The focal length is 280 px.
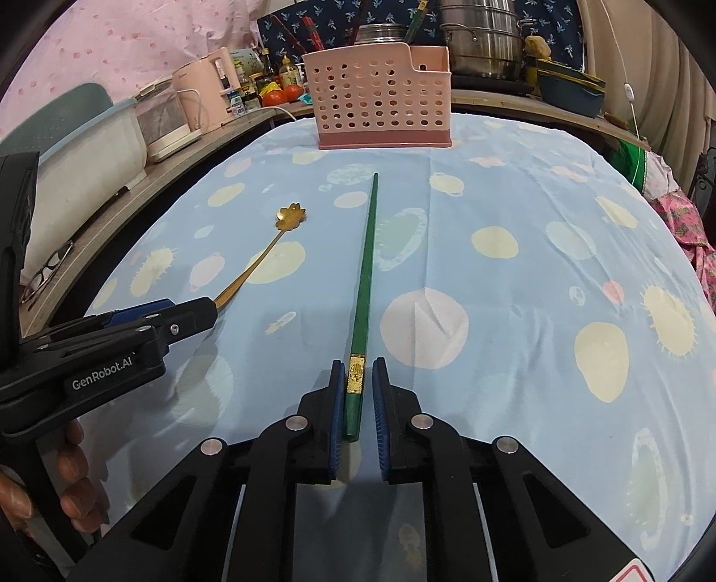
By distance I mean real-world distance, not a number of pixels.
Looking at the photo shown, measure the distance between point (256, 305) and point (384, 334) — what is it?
0.082 m

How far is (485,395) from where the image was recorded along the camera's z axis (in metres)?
0.108

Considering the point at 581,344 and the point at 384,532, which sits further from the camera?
the point at 581,344

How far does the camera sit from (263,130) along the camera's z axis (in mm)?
577

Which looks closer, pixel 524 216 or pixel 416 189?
pixel 524 216

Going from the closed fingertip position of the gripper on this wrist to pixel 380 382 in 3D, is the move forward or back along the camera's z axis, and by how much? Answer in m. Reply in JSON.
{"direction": "back", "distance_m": 0.029}

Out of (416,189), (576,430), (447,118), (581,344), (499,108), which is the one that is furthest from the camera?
(499,108)

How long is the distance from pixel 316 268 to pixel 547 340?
0.145 m

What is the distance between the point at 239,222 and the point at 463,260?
201 millimetres

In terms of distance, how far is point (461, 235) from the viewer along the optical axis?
0.179 m

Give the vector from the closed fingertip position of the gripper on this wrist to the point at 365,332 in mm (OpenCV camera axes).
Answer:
(2, -21, 7)

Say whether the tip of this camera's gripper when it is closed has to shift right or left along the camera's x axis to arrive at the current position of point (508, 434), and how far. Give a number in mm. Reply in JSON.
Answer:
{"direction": "right", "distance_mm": 61}

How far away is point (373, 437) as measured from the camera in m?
0.105

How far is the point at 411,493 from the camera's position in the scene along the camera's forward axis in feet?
0.285

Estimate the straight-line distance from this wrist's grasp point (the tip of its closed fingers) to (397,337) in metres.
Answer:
0.026

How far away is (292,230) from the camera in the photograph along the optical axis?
21.3cm

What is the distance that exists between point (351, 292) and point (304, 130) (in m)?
0.421

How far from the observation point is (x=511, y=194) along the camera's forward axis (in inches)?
8.16

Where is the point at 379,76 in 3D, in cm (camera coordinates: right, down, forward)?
(2.3, -26.7, 25.0)

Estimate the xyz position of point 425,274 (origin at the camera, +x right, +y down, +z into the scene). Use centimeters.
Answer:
(3.8, -1.5, 16.0)

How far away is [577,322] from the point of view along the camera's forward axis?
0.120 metres

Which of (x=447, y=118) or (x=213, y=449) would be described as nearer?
(x=213, y=449)

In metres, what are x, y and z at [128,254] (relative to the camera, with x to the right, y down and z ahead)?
(-0.301, -0.061, 0.263)

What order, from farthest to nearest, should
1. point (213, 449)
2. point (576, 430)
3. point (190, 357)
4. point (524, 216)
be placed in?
point (524, 216)
point (190, 357)
point (576, 430)
point (213, 449)

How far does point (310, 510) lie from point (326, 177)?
0.281 metres

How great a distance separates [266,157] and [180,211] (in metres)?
0.142

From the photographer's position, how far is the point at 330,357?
13.4cm
